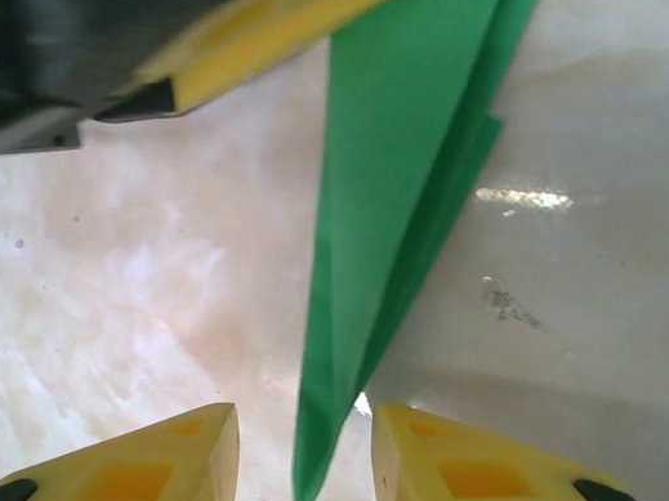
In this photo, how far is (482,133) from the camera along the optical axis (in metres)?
0.104

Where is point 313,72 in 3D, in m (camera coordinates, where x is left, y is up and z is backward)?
(0.005, 0.044, -0.123)

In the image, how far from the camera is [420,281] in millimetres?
112

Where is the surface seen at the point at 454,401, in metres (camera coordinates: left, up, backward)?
(-0.026, -0.033, -0.112)

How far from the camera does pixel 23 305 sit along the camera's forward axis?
19.0cm

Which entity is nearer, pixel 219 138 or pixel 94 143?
pixel 219 138

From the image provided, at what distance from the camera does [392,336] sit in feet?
0.382

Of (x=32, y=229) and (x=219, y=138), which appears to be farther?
(x=32, y=229)

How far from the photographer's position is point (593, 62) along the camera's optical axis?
9.5 centimetres

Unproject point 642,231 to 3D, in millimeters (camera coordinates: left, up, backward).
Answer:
(-55, 4, -94)

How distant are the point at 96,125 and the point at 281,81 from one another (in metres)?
0.075

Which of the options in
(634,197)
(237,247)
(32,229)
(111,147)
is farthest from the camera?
(32,229)

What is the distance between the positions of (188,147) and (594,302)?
109 millimetres

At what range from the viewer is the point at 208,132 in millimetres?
140

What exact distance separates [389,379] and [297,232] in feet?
0.138

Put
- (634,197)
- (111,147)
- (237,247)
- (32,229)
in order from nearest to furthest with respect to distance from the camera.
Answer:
(634,197) < (237,247) < (111,147) < (32,229)

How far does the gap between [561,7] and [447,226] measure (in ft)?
0.154

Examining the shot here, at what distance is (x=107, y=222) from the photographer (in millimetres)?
163

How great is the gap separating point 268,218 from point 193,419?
0.205ft

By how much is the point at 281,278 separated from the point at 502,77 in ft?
0.229

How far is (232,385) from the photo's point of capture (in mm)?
142

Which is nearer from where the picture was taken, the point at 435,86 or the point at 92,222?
the point at 435,86

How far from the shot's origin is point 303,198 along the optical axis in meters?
0.127
